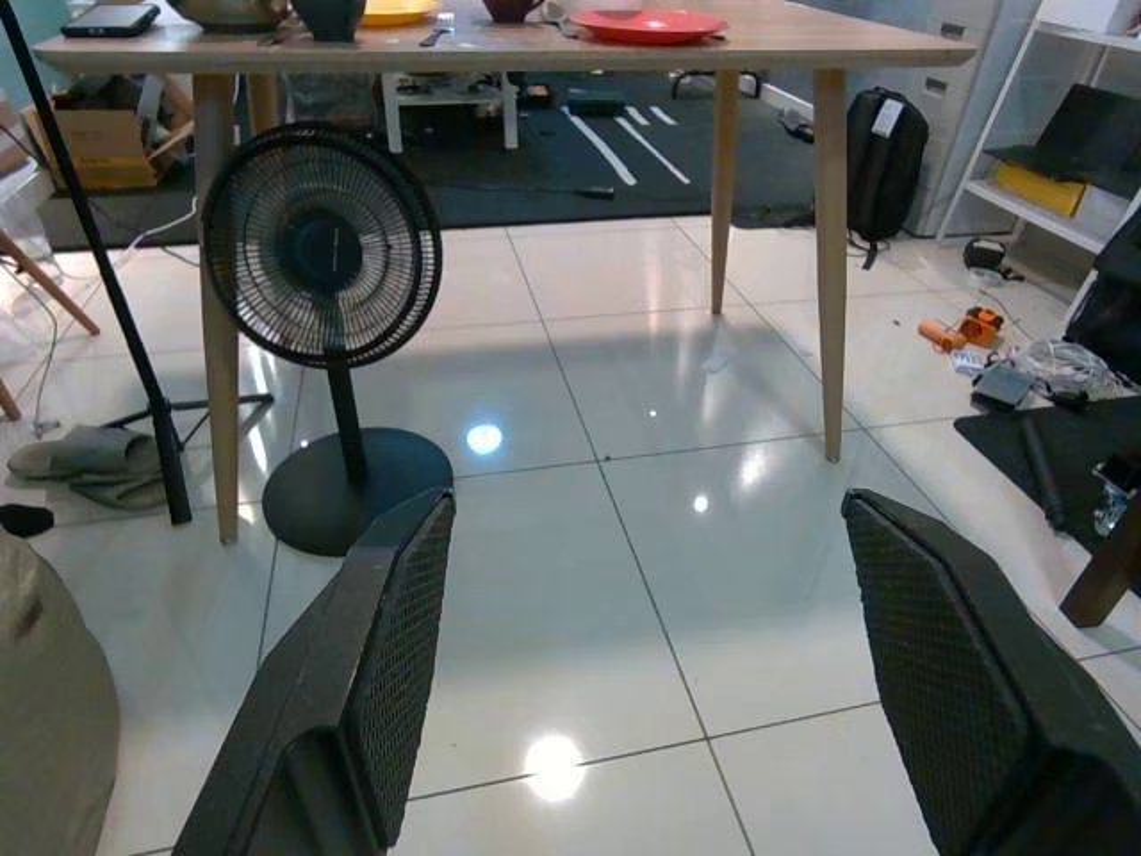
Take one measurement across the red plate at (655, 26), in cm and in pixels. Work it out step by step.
Real size: about 18.0 cm
Edge pixels: (580, 26), (726, 26)
Apparent size = 726 - 580 = 146 px
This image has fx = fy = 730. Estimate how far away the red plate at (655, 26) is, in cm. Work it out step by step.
Depth = focal length * real size / apparent size = 730 * 18.0 / 146 = 90.0 cm
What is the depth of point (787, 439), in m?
1.341
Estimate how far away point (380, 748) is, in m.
0.076
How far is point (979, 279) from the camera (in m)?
1.937
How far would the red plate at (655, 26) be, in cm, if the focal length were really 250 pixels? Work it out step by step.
Depth = focal length * real size / apparent size = 250 * 18.0 / 146 = 30.8 cm
